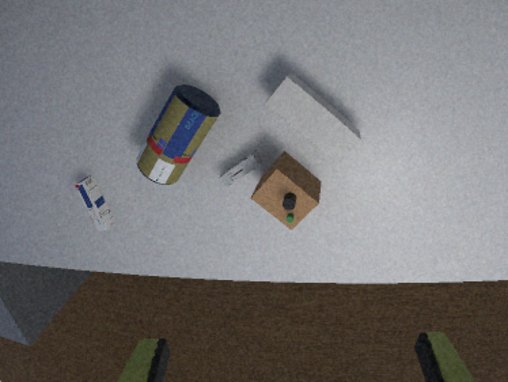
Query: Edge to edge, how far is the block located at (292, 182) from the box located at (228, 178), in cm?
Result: 1.3
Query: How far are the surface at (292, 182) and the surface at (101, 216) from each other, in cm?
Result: 33.2
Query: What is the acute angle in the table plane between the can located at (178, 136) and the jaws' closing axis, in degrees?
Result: 53
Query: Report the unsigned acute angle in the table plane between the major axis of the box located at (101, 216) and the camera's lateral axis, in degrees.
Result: 71
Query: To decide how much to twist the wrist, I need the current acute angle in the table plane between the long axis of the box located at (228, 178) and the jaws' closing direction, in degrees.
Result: 35
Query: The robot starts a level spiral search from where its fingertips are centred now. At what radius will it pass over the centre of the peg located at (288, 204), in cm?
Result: 9.8
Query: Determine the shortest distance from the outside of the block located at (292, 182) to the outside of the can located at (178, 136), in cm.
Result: 9.1
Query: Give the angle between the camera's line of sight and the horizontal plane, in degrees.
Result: 62
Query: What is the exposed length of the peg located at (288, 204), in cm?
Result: 1.7
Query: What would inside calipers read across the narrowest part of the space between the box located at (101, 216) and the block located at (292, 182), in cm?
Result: 27.3
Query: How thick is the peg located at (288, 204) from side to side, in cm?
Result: 1.5
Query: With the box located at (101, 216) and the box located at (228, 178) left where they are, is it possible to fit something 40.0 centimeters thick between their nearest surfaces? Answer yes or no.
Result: No
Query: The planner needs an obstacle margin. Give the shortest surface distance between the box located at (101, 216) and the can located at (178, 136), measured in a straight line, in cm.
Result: 12.8
